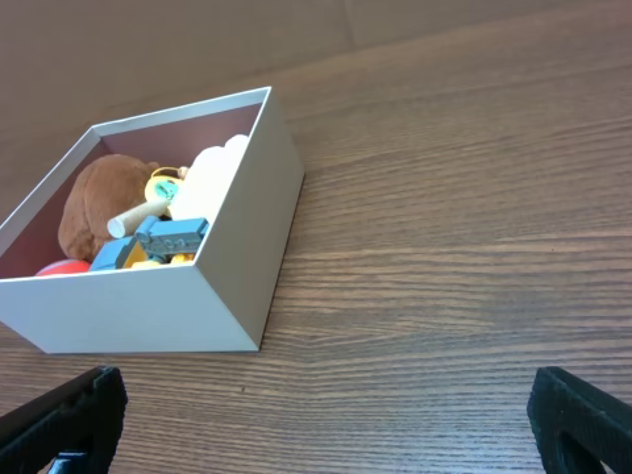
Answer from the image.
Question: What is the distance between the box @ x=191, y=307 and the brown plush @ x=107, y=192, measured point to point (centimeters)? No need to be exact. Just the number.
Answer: 15

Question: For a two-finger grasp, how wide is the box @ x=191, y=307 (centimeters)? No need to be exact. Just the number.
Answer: 22

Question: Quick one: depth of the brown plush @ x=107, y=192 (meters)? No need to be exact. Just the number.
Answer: 0.34

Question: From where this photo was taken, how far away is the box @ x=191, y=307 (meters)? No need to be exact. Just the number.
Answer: 0.25

